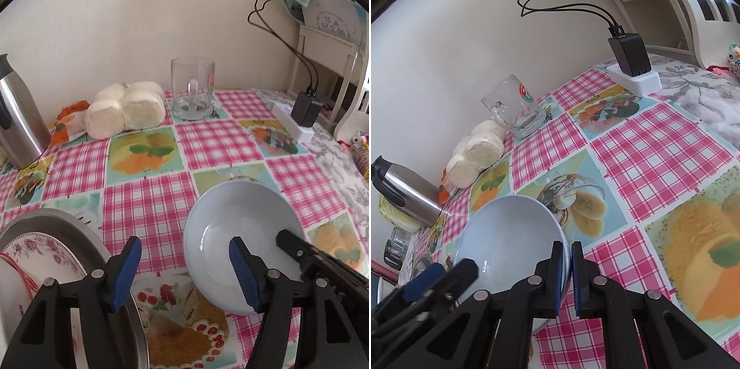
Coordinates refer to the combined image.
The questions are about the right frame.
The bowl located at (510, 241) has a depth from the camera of 148 mm.
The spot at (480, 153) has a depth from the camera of 314 mm.
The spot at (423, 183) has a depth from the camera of 403 mm.
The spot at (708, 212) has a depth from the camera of 95 mm.
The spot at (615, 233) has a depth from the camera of 134 mm.
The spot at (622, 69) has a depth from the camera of 217 mm.
